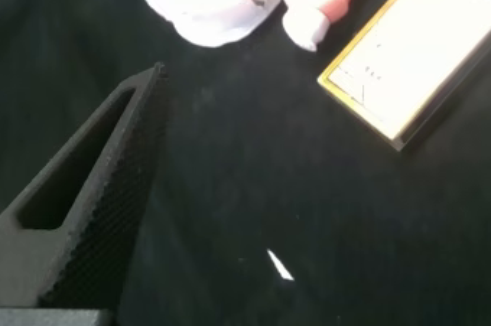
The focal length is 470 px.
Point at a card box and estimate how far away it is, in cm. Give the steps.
Position in the image: (419, 52)
Endpoints: (377, 10), (459, 85)
Size in the image = sqrt((459 - 377)^2 + (85 - 10)^2) = 111 px
Real size ≈ 6.5 cm
Depth = focal length * real size / size in the image = 470 * 6.5 / 111 = 27.5 cm
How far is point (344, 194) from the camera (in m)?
0.259
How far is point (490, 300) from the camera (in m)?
0.210
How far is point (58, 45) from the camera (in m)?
0.419
